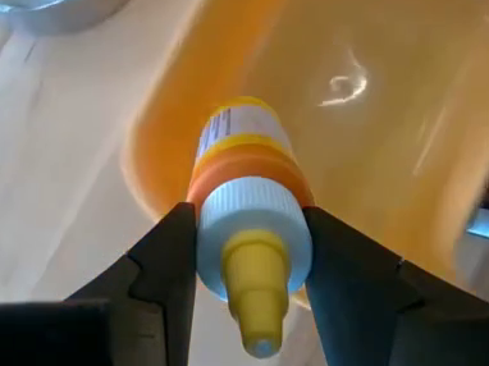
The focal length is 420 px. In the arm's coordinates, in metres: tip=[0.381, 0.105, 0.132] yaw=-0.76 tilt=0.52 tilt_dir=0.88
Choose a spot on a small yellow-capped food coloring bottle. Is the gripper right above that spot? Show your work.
Small yellow-capped food coloring bottle: at (250, 210)
Going straight down, the gripper lands at: (261, 228)
Gap right in the picture ≈ -0.003 m
Gap up in the picture ≈ 0.004 m
Picture right, in the arm's axes = (cos(yaw), sin(yaw)) = (cos(-0.76), sin(-0.76)) = (0.725, -0.689)
Picture up, in the arm's axes = (-sin(yaw), cos(yaw)) = (0.689, 0.725)
Move = gap right × picture right + gap up × picture up = -0.003 × (0.725, -0.689) + 0.004 × (0.689, 0.725) = (0.001, 0.005) m
New position = tip + move = (0.381, 0.105) + (0.001, 0.005) = (0.382, 0.110) m
Distance to move = √(0.001² + 0.005²) = 0.005 m
Lined up (within 0.02 m)? 0.005 < 0.02, so yes
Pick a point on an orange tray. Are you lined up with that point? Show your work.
Orange tray: at (412, 88)
Going straight down, the gripper lands at: (261, 228)
Gap right in the picture ≈ 0.090 m
Gap up in the picture ≈ 0.076 m
Picture right, in the arm's axes = (cos(yaw), sin(yaw)) = (cos(-0.76), sin(-0.76)) = (0.725, -0.689)
Picture up, in the arm's axes = (-sin(yaw), cos(yaw)) = (0.689, 0.725)
Move = gap right × picture right + gap up × picture up = 0.090 × (0.725, -0.689) + 0.076 × (0.689, 0.725) = (0.118, -0.007) m
New position = tip + move = (0.381, 0.105) + (0.118, -0.007) = (0.499, 0.098) m
Distance to move = √(0.118² + (-0.007)²) = 0.118 m
Lined up (within 0.02 m)? 0.118 ≥ 0.02, so no
